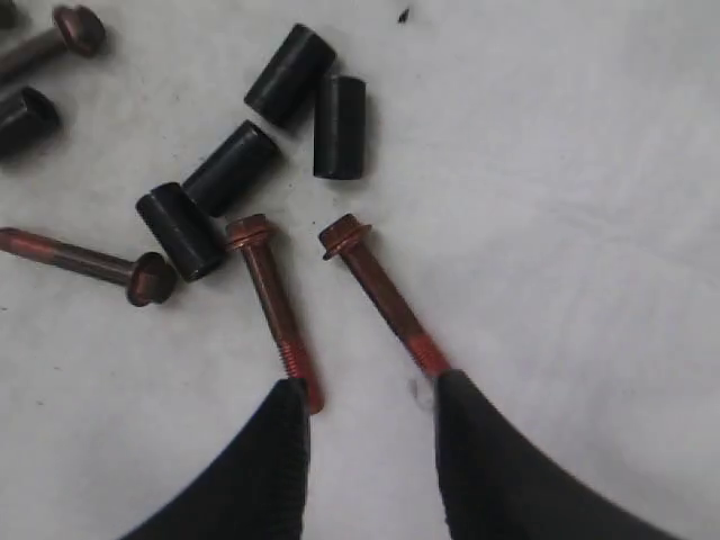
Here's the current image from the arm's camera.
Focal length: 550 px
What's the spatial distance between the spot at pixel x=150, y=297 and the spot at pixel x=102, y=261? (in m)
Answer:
0.022 meters.
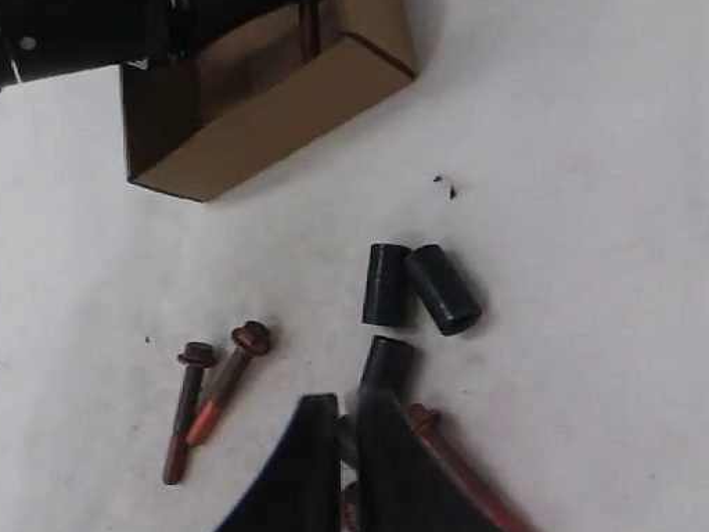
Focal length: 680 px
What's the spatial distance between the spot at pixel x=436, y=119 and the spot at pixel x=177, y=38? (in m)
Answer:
0.116 meters.
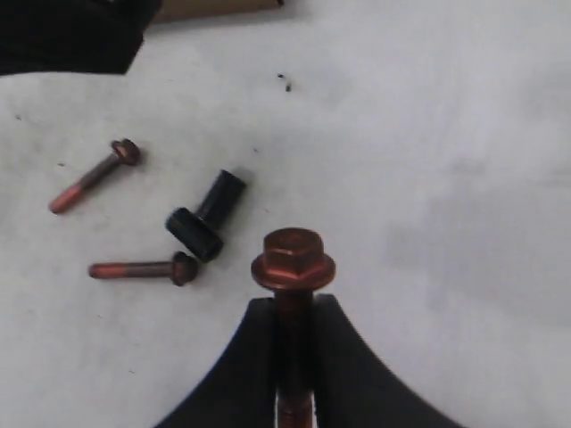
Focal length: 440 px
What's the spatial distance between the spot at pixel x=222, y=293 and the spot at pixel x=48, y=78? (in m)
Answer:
0.203 meters.
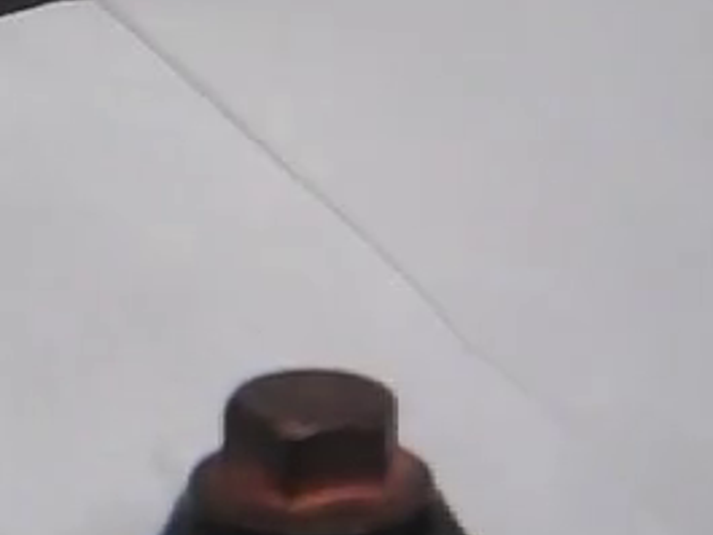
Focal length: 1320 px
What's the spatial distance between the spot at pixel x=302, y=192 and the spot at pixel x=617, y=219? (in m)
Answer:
0.189 meters.
